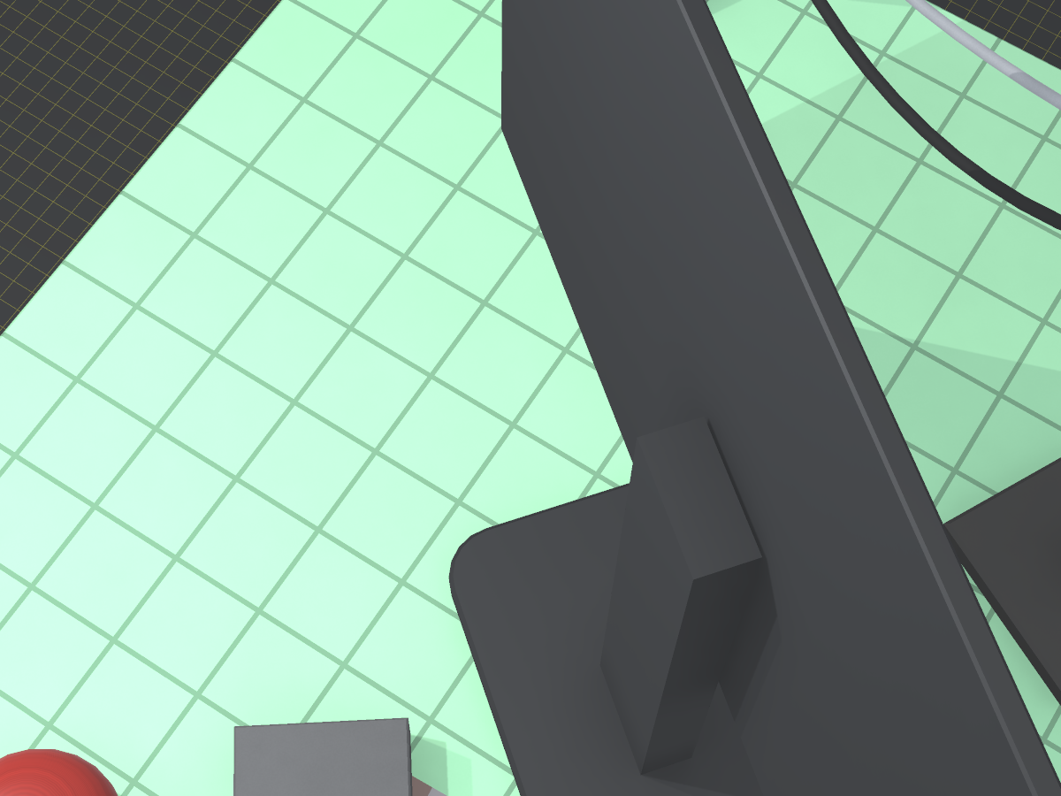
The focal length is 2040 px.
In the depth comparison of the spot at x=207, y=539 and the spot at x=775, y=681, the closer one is the spot at x=775, y=681.
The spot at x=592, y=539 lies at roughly 97.9 cm from the camera.
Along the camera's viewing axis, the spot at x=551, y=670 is 95.2 cm out.
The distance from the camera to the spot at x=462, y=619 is 96.3 cm.
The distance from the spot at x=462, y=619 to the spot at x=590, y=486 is 9.5 cm.
